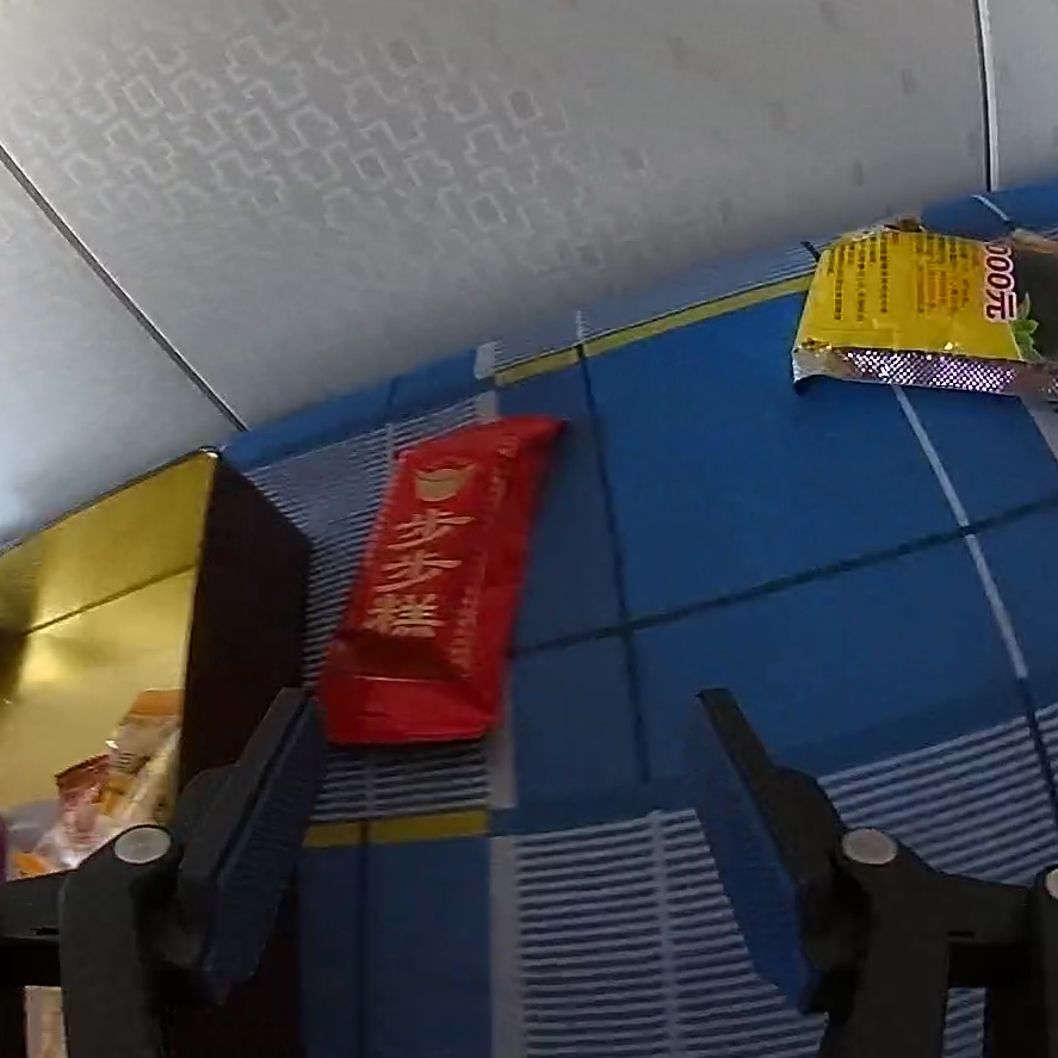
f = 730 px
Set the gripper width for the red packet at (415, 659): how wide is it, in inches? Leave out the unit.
2.0

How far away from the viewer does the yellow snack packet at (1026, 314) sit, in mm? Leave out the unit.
164

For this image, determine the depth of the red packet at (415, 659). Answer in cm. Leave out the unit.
20.0

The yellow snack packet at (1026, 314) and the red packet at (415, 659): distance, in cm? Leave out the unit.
20.1

